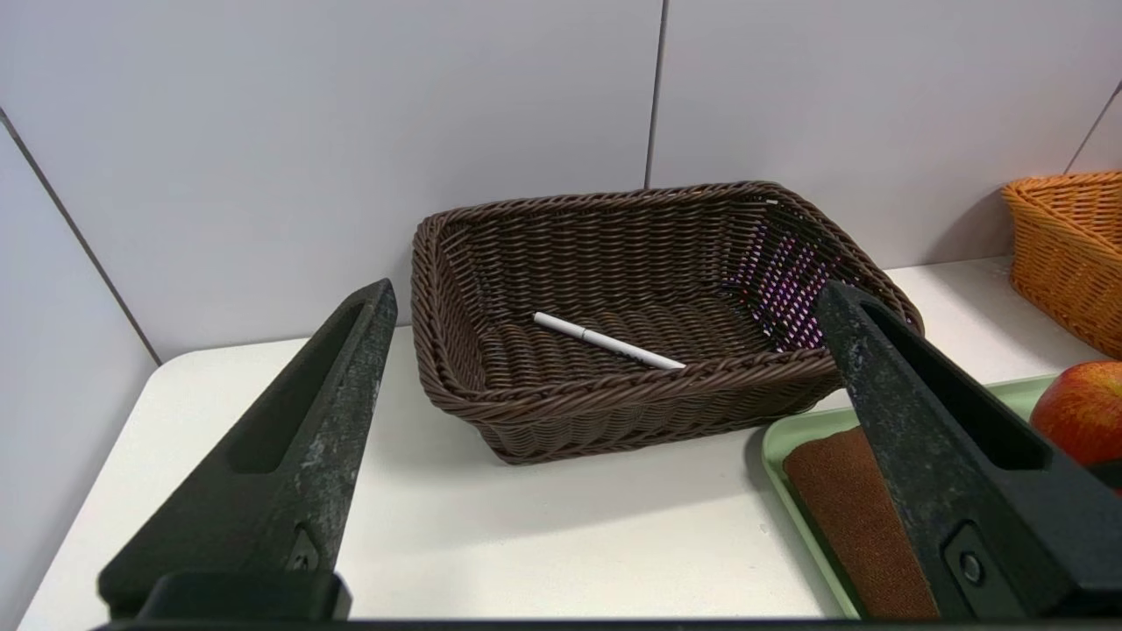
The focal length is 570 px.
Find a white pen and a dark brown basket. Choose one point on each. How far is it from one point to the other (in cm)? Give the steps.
White pen: at (543, 318), depth ≈ 46.1 cm
Dark brown basket: at (687, 270), depth ≈ 48.2 cm
Difference in the image plane ≈ 12.9 cm
Depth difference = 48.2 − 46.1 = 2.1 cm
Straight-line distance = √(difference in the image plane² + depth difference²) = √(12.9² + 2.1²) = 13.1 cm
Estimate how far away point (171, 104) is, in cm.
35.0
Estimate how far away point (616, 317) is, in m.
0.48
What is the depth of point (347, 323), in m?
0.10
